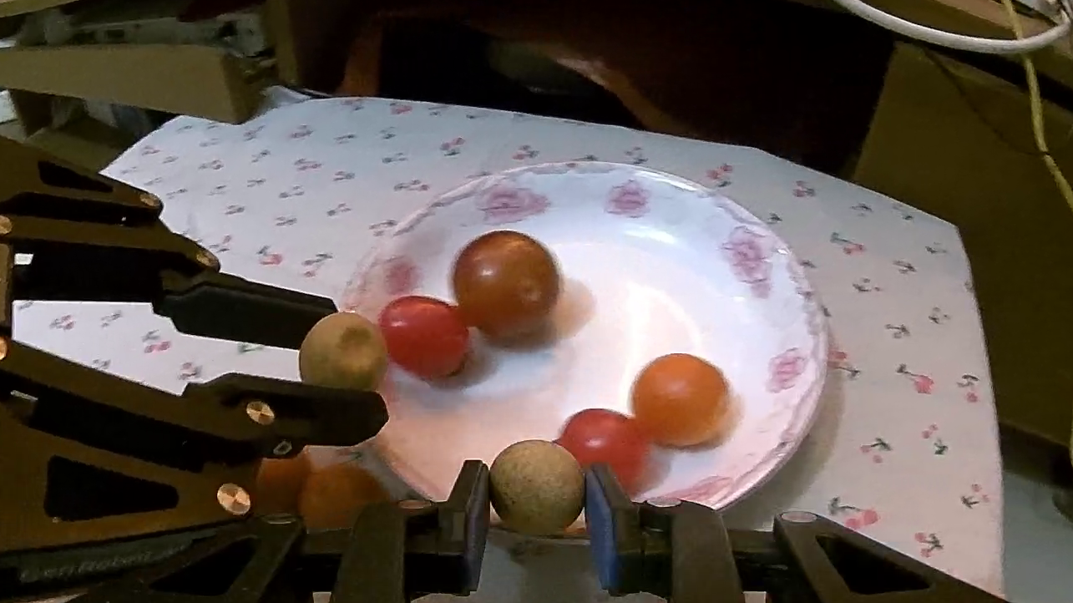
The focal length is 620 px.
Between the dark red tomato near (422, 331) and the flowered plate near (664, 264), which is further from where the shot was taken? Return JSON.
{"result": "flowered plate"}
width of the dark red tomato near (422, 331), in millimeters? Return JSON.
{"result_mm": 35}
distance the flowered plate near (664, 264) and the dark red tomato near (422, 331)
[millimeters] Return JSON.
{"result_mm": 113}
